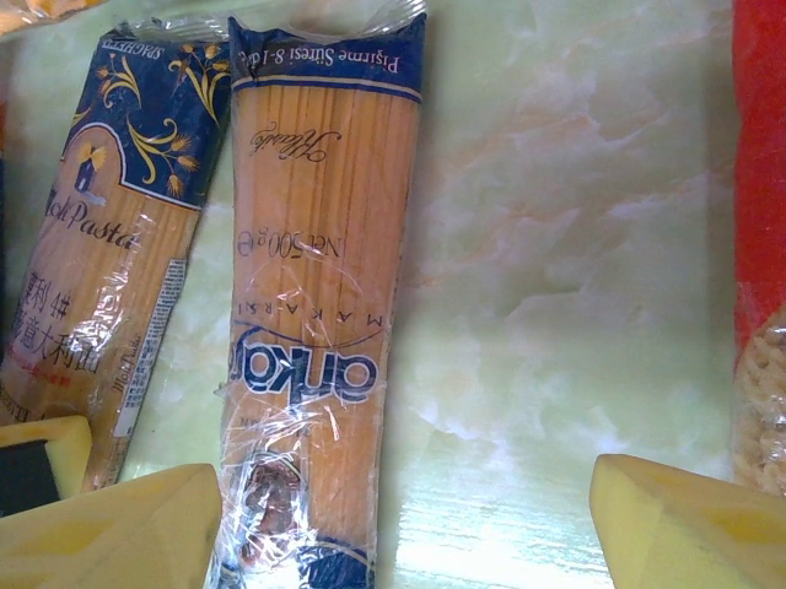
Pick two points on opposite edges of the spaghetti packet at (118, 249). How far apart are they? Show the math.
Real size ≈ 6.7 cm
Edge pixels: (42, 227), (184, 269)
Size in pixels = √((184 − 42)² + (269 − 227)²) = 148 px
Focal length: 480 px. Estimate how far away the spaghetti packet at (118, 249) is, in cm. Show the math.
Distance from the camera = focal length × real size ÷ size in pixels = 480 × 6.7 ÷ 148 = 21.7 cm
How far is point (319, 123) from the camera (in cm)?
16.8
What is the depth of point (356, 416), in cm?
16.8
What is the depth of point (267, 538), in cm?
16.4
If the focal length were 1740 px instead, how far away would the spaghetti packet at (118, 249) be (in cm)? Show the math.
Distance from the camera = focal length × real size ÷ size in pixels = 1740 × 6.7 ÷ 148 = 78.8 cm
